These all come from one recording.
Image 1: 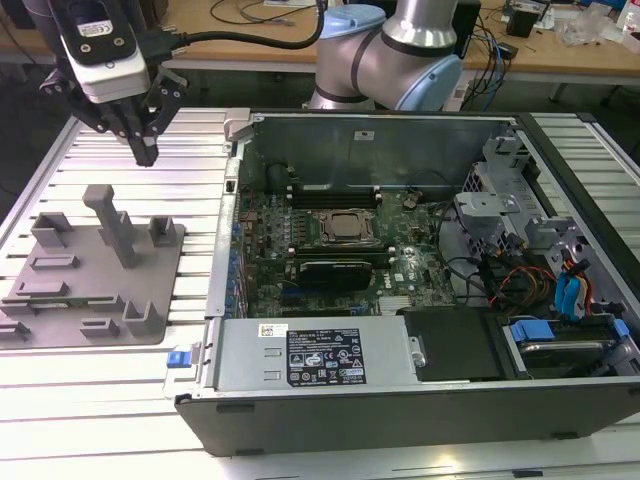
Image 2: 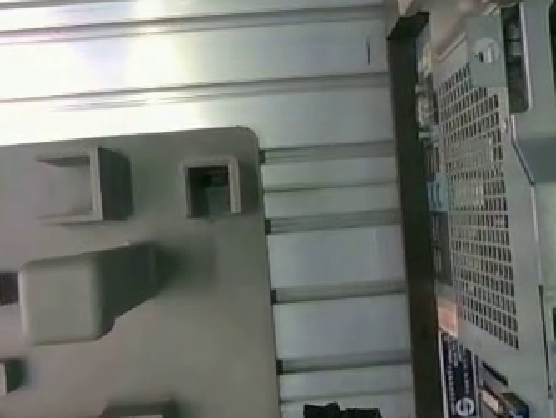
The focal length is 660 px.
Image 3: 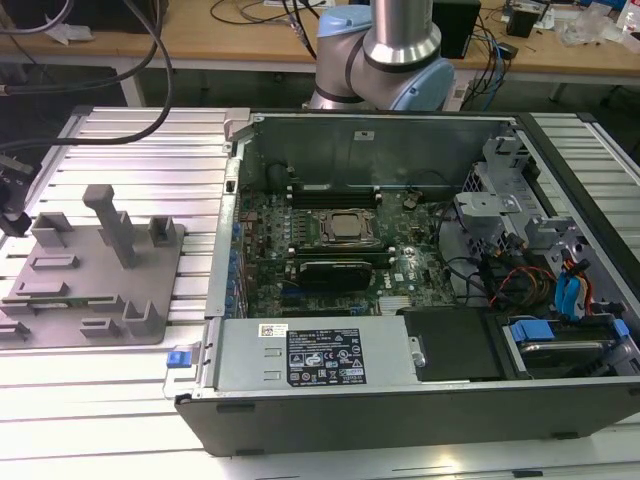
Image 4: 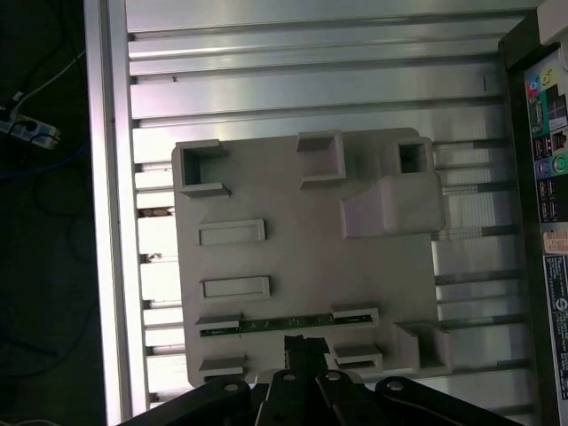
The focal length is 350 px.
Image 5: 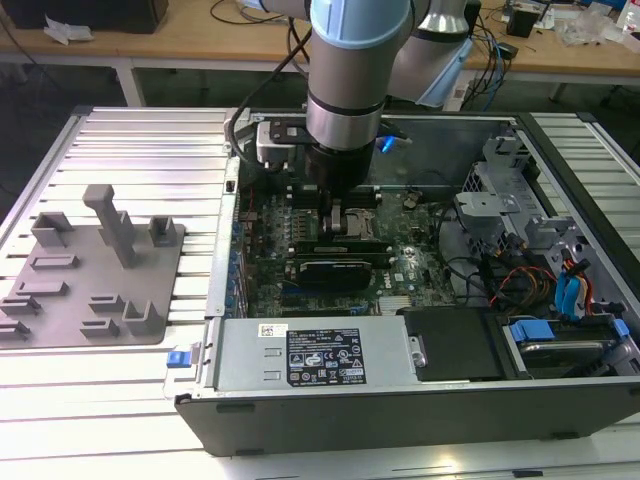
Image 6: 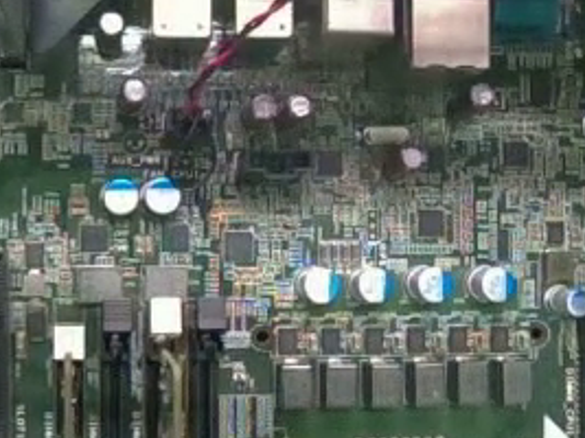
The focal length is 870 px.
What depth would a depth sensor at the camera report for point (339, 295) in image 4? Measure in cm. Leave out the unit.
30.0
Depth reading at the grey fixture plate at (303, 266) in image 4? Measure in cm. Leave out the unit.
30.0
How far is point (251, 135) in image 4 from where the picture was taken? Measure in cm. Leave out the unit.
31.0
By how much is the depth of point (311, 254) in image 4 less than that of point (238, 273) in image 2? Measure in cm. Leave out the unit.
7.0
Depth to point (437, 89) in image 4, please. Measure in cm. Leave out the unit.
31.7
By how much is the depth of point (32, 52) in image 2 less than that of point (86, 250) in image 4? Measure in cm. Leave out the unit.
73.9
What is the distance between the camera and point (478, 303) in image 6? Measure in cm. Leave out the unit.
21.7
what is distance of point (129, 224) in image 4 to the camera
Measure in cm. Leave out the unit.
30.6
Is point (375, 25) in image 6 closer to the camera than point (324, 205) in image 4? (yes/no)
yes
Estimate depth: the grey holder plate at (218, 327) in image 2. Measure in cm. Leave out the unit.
37.0
